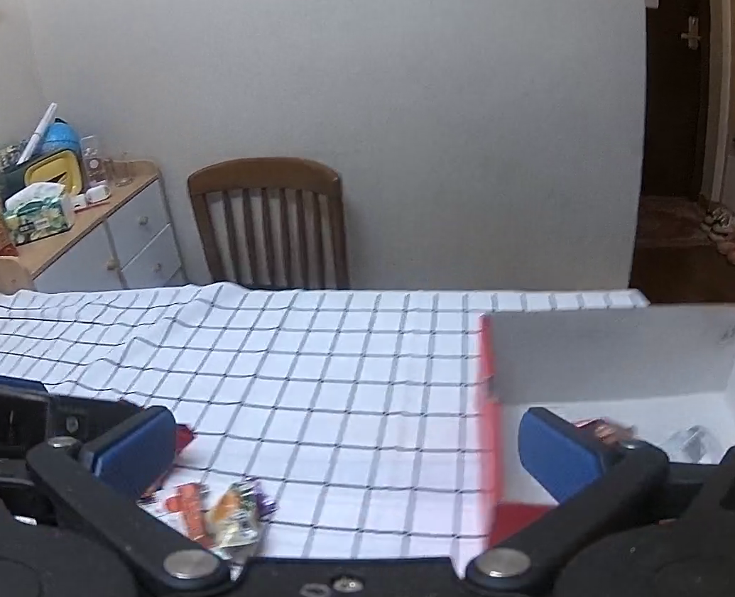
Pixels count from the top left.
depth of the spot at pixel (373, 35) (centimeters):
114
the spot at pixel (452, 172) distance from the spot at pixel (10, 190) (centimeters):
108
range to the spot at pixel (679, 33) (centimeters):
231
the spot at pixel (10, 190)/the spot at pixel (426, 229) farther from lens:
spot at pixel (426, 229)
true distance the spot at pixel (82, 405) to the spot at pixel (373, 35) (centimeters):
119
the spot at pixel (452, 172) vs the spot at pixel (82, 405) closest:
spot at pixel (82, 405)
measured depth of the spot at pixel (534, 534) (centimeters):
6
